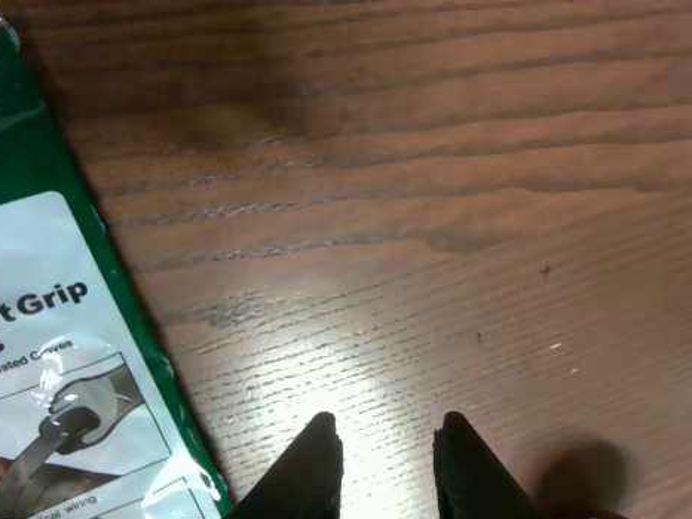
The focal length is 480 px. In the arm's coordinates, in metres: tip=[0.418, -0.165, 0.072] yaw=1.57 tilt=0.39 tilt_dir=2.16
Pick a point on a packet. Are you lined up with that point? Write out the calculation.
Packet: at (54, 444)
Where the gripper would land: (311, 310)
Offset right in the picture ≈ -0.079 m
Offset up in the picture ≈ -0.029 m
Picture right, in the arm's axes = (cos(yaw), sin(yaw)) = (cos(1.57), sin(1.57)) = (0.001, 1.000)
Picture up, in the arm's axes = (-sin(yaw), cos(yaw)) = (-1.000, 0.001)
Move = offset right * picture right + offset up * picture up = -0.079 * (0.001, 1.000) + (-0.029) * (-1.000, 0.001) = (0.029, -0.079) m
Target = tip + move = (0.418, -0.165) + (0.029, -0.079) = (0.447, -0.244) m
Length of the move = sqrt(0.029^2 + (-0.079)^2) = 0.084 m
Lined up (within 0.02 m)? 0.084 >= 0.02, so no
